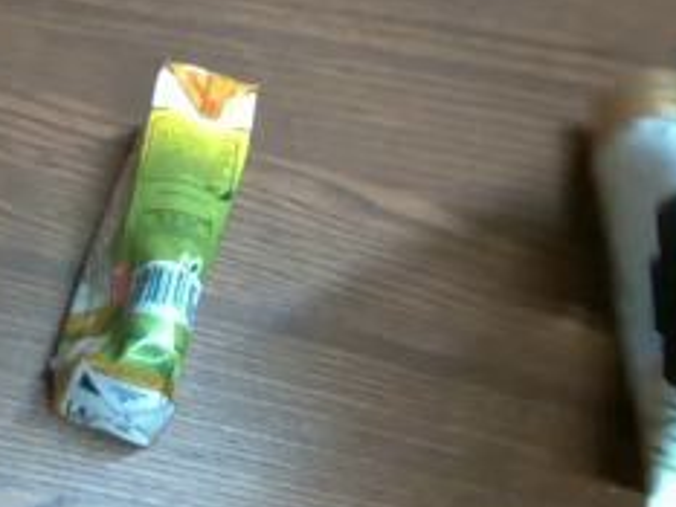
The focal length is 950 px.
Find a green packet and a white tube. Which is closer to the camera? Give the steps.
Green packet: pixel (123, 346), depth: about 31.2 cm
White tube: pixel (657, 146), depth: about 42.6 cm
Depths: 31.2 < 42.6
Answer: green packet
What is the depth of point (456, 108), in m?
0.448
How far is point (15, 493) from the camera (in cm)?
33.9
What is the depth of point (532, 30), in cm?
47.7
